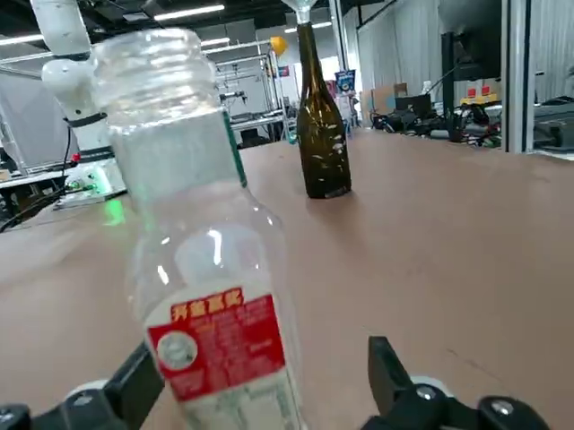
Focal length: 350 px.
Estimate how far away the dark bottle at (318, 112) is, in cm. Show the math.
Physical span: about 29.1 cm
Edges: (306, 23), (330, 197)
Apparent span = sqrt((330 - 306)^2 + (197 - 23)^2) = 176 px
Distance = focal length * physical span / apparent span = 350 * 29.1 / 176 = 57.9 cm
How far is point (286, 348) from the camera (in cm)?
13.7
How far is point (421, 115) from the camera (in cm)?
147.0
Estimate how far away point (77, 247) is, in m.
0.612
